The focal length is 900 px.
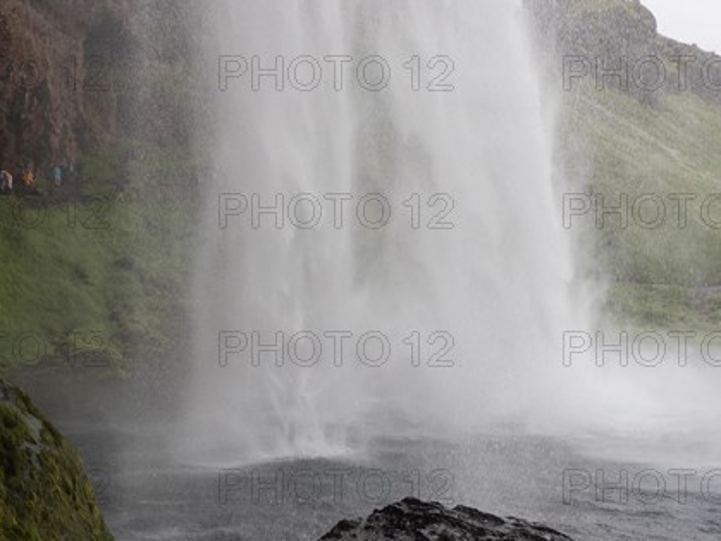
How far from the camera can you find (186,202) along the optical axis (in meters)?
52.9

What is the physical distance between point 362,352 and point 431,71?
47.8ft

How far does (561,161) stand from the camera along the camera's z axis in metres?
75.7

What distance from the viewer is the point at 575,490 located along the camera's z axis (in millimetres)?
18079

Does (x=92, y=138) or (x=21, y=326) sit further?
(x=92, y=138)

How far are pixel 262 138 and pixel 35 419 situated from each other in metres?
21.3

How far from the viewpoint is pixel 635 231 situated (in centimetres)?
7308

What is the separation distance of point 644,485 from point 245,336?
15.9m

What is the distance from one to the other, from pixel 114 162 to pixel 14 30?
31.7 ft

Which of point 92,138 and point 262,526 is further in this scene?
point 92,138

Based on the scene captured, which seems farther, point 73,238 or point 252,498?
point 73,238

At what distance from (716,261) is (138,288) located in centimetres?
4794

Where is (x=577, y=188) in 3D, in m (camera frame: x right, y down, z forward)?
(18.62, -7.00, 77.27)

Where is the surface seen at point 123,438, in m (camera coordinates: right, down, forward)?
(-6.05, 4.28, 23.09)

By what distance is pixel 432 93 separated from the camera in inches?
1675

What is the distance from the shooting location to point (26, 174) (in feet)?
148

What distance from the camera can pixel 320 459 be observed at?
2020 cm

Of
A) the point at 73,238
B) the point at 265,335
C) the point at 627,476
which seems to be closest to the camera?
the point at 627,476

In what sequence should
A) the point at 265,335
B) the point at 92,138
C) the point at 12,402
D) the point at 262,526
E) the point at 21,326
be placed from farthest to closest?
1. the point at 92,138
2. the point at 21,326
3. the point at 265,335
4. the point at 262,526
5. the point at 12,402

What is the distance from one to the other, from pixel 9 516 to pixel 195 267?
37.8 m

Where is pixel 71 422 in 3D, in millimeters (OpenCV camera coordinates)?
(-8011, 4230, 25165)

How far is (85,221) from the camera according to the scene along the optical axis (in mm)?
46107

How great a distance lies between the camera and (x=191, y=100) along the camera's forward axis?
5882cm
